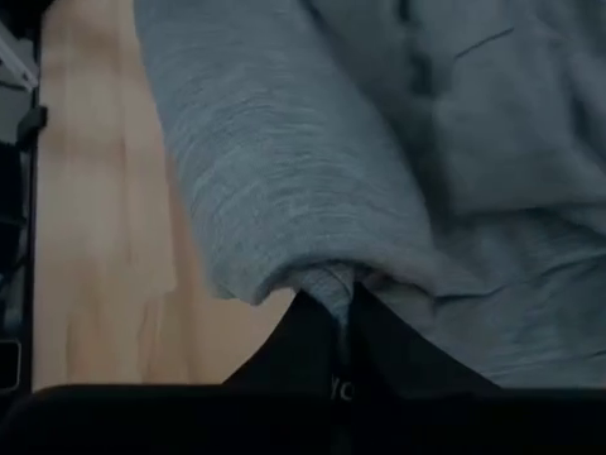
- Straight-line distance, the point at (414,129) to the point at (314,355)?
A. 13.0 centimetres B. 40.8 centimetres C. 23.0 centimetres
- A
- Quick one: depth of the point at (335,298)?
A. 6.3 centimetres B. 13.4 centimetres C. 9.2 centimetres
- C
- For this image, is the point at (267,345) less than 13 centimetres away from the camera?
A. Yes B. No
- A
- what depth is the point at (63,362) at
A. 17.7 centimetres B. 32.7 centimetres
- B
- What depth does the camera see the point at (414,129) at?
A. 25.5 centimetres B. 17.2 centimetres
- B
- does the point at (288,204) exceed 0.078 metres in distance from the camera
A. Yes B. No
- A
